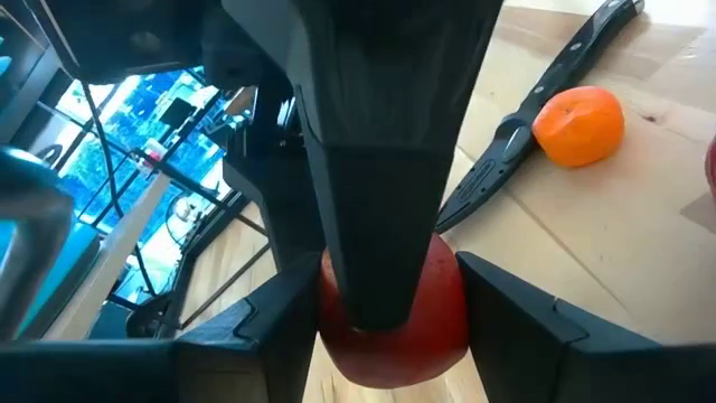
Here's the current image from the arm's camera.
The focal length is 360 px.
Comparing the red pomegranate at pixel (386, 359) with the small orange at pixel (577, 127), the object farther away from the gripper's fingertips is the small orange.
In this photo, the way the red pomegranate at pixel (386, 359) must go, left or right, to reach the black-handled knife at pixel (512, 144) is right.
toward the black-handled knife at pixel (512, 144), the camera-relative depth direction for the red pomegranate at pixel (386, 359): farther
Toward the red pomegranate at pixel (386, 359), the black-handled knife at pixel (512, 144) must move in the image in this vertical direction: down.
